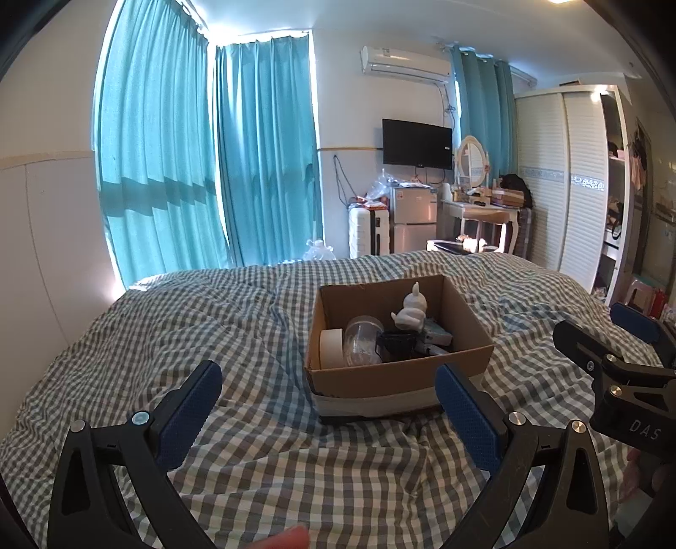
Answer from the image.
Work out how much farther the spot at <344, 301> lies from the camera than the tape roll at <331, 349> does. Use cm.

8.9 centimetres.

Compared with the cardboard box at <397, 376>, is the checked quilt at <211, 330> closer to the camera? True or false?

False.

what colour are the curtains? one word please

turquoise

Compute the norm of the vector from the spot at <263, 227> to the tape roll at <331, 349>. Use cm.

219.9 centimetres.

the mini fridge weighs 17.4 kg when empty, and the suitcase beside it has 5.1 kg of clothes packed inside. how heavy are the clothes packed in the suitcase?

the clothes in the suitcase weigh 5.1 kg.

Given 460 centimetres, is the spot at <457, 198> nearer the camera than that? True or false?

True.

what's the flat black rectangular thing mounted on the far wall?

it's a flat-screen tv.

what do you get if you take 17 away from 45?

taking 17 away from 45 leaves 28.

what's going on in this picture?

it shows a bedroom seen from over a bed, with an open box of odds and ends on the covers and gripper jaws in the foreground.

